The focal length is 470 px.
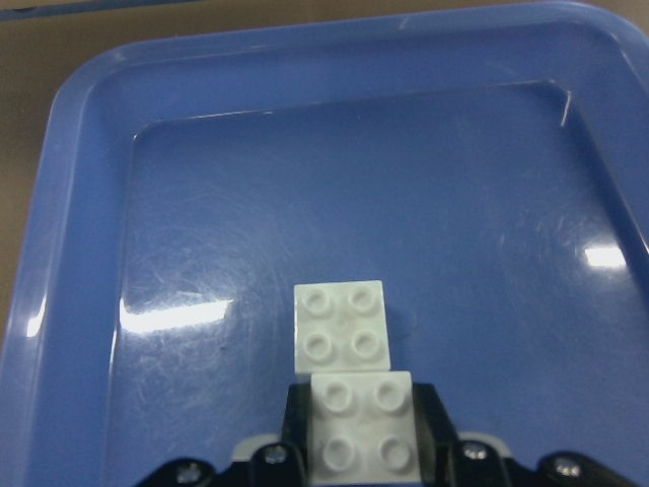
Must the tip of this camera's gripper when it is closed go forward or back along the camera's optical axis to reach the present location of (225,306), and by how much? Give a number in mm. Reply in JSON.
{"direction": "forward", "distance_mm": 27}

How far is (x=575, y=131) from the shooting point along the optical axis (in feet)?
0.727

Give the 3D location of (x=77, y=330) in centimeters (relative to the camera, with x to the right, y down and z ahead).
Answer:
(-9.3, 3.3, 17.2)

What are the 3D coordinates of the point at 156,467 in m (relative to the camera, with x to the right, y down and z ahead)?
(-0.060, 0.078, 0.160)

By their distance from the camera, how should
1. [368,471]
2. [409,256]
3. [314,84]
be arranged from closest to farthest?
[368,471], [409,256], [314,84]

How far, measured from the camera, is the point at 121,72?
0.213 m

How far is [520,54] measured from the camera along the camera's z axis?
226 mm

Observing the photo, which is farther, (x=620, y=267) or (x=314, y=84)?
(x=314, y=84)

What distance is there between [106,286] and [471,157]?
16.8cm

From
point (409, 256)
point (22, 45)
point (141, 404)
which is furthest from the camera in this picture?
point (22, 45)

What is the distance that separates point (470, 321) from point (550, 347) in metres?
0.030

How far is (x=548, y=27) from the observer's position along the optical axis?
218 mm

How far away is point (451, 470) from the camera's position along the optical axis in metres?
0.109

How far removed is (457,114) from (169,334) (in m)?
0.165

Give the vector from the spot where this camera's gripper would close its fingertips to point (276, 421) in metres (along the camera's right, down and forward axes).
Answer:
(-0.030, 0.004, 0.006)

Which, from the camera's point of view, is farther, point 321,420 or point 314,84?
point 314,84

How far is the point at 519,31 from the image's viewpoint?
0.218 m

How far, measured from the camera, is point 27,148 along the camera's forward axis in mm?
230

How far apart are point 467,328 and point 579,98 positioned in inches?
5.19

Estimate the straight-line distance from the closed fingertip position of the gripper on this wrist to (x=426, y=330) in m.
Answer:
0.041

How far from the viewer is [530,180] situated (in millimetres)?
209

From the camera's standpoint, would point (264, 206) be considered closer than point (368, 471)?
No

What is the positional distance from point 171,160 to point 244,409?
121 millimetres

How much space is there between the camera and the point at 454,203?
20.5 cm

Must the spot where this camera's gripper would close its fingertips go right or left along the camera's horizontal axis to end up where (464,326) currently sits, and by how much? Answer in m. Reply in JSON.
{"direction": "right", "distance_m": 0.041}

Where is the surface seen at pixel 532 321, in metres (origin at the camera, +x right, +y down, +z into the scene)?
(0.077, 0.031, 0.179)

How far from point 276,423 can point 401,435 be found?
1.91 inches
